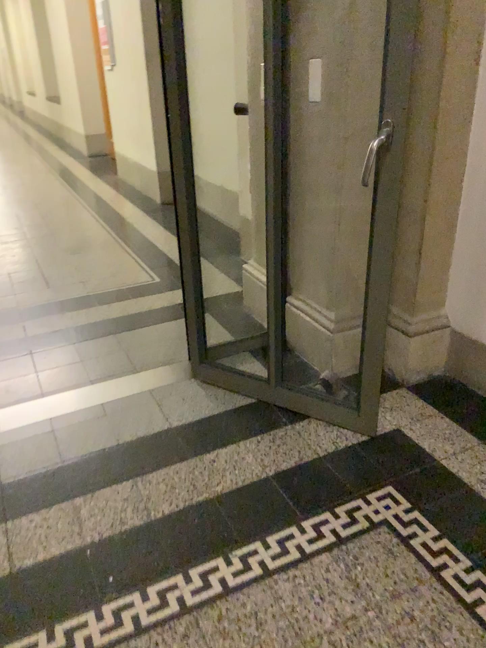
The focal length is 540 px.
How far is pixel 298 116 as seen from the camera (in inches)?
80.7

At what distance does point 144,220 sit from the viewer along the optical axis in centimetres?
498

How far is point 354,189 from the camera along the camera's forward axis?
2.04m

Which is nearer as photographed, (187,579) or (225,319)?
(187,579)

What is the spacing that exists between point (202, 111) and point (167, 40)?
2734 millimetres

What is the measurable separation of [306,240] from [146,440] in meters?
1.00

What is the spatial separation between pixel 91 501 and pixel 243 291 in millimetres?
1528

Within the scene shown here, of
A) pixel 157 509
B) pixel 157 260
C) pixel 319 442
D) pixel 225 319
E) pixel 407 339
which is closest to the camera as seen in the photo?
pixel 157 509

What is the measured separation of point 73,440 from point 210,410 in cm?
53

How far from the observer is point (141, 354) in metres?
2.56

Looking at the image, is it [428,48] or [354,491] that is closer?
[354,491]

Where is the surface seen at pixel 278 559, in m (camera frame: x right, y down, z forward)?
(0.10, 0.67, 1.48)

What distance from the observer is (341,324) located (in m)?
2.27

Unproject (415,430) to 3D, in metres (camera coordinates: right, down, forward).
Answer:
(0.64, 0.42, 1.98)

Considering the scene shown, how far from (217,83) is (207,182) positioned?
2.60ft

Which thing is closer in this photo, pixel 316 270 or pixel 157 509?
pixel 157 509

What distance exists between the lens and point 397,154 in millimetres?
1980

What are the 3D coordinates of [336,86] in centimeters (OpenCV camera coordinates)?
(34, -82, 191)

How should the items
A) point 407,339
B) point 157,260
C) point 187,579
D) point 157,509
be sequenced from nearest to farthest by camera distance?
1. point 187,579
2. point 157,509
3. point 407,339
4. point 157,260

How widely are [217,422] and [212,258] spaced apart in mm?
1891

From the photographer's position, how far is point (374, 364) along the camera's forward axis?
182 centimetres

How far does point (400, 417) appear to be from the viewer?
2.06 meters

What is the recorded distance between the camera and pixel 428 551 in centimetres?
148
